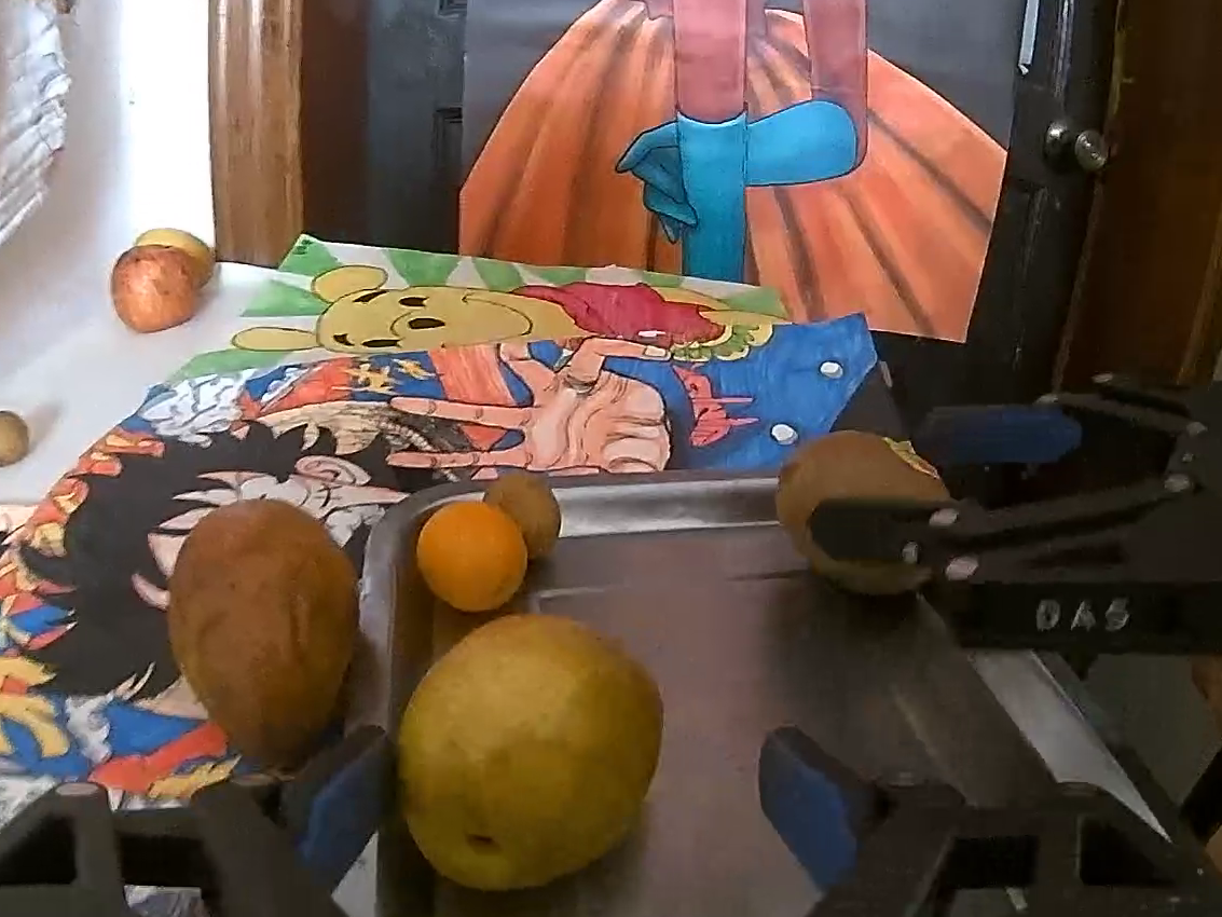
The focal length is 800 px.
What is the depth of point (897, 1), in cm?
62.9
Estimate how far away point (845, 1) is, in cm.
63.2
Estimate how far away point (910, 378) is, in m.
0.869
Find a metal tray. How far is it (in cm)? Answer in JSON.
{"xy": [744, 619], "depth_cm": 24.0}
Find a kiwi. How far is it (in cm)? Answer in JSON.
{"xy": [826, 475], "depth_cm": 22.3}
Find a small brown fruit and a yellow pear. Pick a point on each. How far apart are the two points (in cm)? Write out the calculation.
Small brown fruit: at (525, 506), depth ≈ 25.5 cm
Yellow pear: at (531, 749), depth ≈ 13.4 cm
Gap across the image ≈ 4.8 cm
Depth gap = 25.5 - 13.4 = 12.1 cm
Total distance = sqrt(gap across the image^2 + depth gap^2) = sqrt(4.8^2 + 12.1^2) = 13.0 cm
